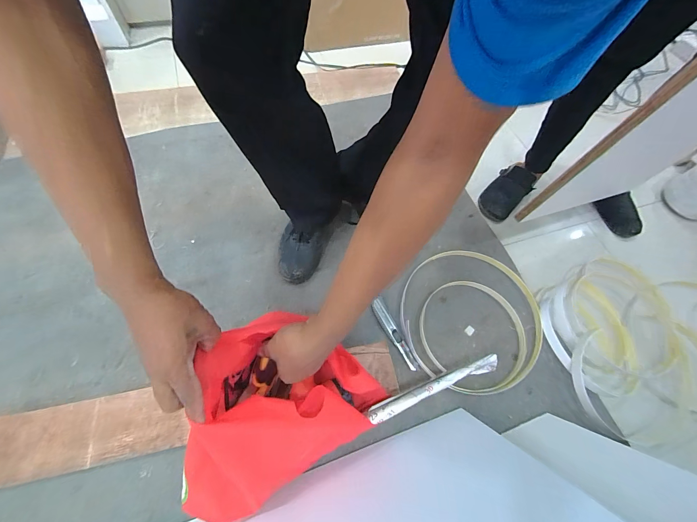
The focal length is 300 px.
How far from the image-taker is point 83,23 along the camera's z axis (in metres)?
0.239

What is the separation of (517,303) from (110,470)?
0.936 meters

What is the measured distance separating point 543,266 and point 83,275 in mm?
1271

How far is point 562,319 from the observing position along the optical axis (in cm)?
73.9

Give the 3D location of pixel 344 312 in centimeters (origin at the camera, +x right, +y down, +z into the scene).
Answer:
(-0.4, 5.8, 33.6)

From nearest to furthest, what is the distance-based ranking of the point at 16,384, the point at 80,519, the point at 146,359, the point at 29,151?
1. the point at 29,151
2. the point at 146,359
3. the point at 80,519
4. the point at 16,384

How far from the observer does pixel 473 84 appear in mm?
201

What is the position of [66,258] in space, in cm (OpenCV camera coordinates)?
(-70.8, -0.7, 74.6)

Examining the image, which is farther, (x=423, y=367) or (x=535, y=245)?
(x=535, y=245)

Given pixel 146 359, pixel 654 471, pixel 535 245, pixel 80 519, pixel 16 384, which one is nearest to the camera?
pixel 146 359

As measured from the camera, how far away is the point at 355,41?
1.372 m

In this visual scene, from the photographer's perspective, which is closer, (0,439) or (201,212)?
(0,439)

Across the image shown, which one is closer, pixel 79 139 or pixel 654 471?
pixel 79 139

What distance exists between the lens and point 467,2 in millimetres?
176

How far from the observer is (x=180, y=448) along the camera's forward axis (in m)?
0.563

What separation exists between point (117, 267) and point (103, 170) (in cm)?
8.4

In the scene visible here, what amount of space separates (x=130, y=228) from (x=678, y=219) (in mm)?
1507

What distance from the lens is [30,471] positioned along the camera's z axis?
0.526 meters

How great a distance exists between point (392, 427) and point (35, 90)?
0.683m

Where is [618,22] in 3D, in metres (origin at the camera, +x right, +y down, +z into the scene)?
(0.155, -0.137, 0.170)

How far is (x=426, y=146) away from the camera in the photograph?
0.883ft

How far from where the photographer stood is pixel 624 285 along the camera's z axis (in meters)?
0.861

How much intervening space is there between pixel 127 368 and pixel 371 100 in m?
0.996
